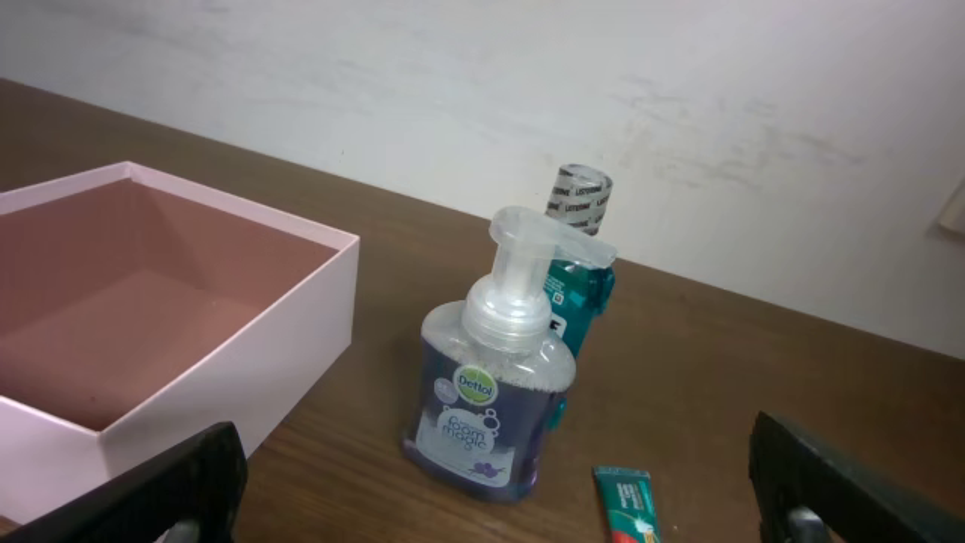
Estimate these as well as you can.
In a 180-degree rotated copy of this photo, is the gripper to the right of the toothpaste tube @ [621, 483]?
yes
From the camera's view, if the gripper moved a little leftward, would the space between it and the toothpaste tube get larger or smaller?
larger
